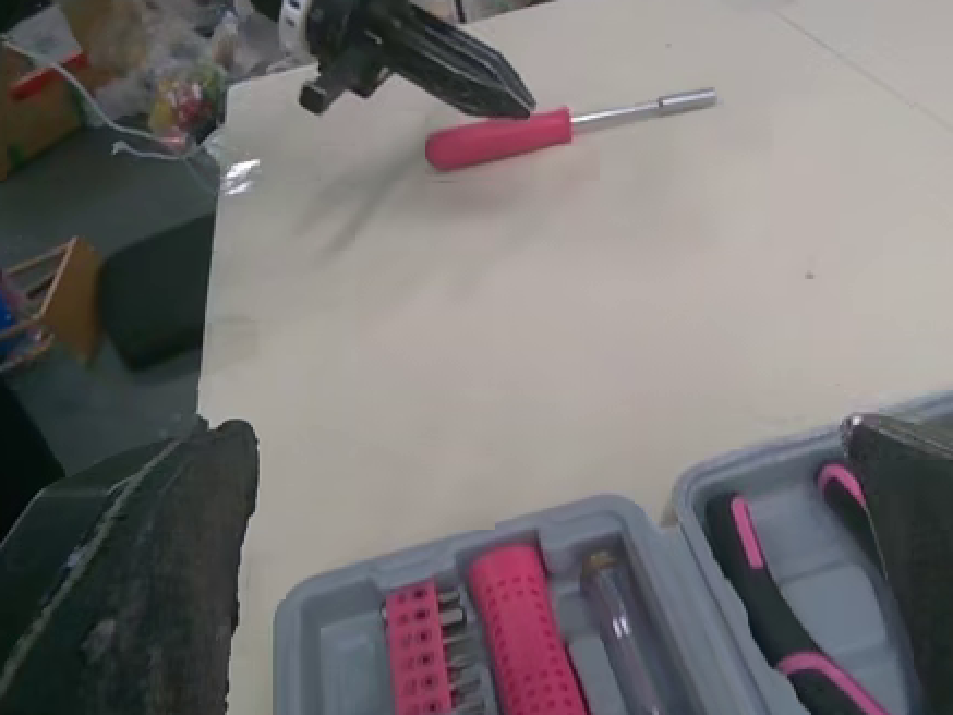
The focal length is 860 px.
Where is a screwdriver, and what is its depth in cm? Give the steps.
Position in the image: (517, 136)
Endpoints: (425, 155), (709, 89)
Size in the image = √((709 − 425)² + (155 − 89)²) = 292 px
Actual size ≈ 17.1 cm
Distance = focal length × actual size ÷ size in the image = 860 × 17.1 ÷ 292 = 50.4 cm
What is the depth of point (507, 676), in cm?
23.5
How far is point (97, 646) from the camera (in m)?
0.062
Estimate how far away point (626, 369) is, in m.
0.344
